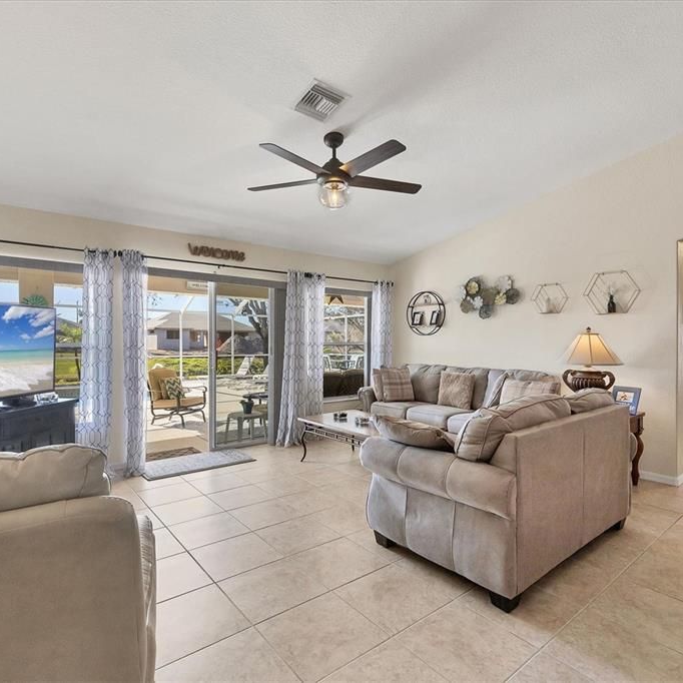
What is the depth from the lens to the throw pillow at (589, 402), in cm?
285.0
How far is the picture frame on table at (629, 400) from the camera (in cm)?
403.1
